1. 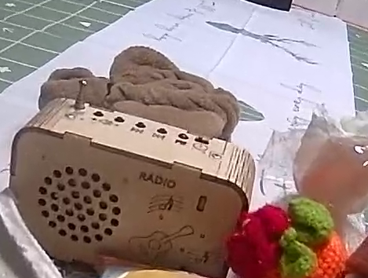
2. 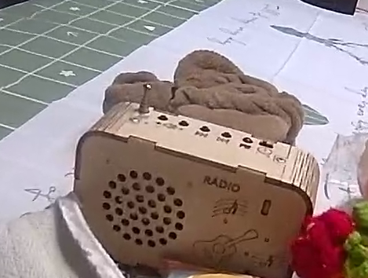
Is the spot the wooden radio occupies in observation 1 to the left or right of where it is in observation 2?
left
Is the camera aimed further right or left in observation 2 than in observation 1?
left
